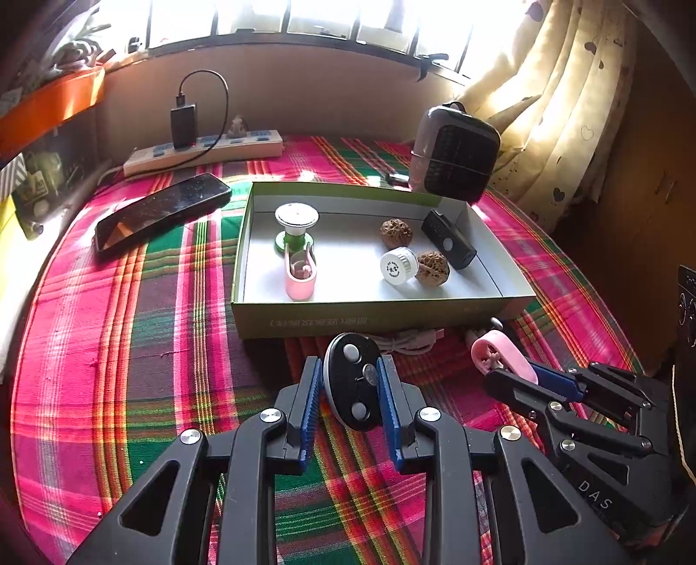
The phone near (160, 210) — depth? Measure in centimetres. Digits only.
21.6

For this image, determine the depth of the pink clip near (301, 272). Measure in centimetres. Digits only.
18.8

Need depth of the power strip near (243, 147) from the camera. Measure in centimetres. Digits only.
32.8

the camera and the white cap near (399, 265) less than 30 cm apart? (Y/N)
Y

